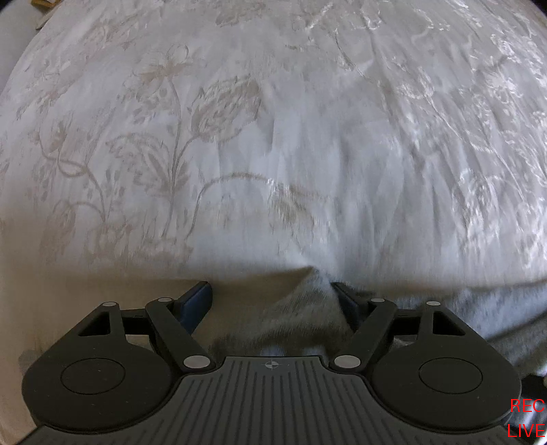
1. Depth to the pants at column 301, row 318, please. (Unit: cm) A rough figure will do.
13 cm
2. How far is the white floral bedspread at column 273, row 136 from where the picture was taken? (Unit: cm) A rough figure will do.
15 cm
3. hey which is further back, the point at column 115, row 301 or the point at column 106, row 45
the point at column 106, row 45
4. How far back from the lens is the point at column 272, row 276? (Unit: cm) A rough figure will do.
14 cm
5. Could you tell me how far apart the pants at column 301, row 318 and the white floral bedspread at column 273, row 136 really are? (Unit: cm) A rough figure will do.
11 cm
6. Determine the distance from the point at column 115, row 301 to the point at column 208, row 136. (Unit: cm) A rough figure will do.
13 cm
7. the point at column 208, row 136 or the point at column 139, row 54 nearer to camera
the point at column 208, row 136
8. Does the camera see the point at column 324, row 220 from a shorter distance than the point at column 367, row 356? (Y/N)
N
